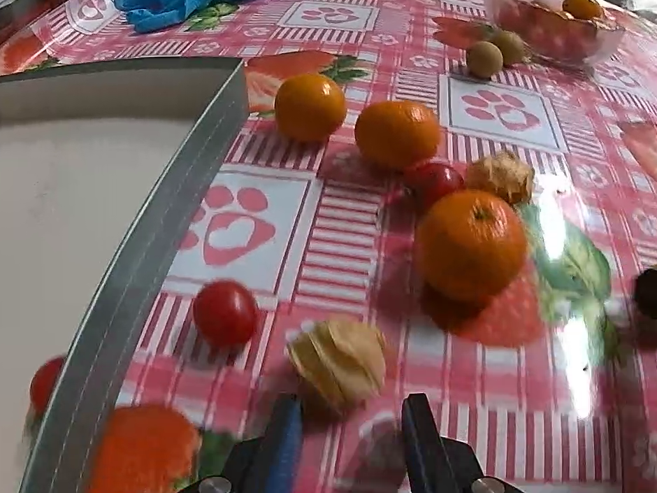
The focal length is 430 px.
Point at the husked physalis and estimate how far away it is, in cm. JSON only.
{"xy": [337, 360], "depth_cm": 11.8}
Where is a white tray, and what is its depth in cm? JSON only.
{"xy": [152, 252], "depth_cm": 13.3}
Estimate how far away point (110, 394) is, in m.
0.12
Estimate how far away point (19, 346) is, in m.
0.13
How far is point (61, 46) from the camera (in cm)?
26.9
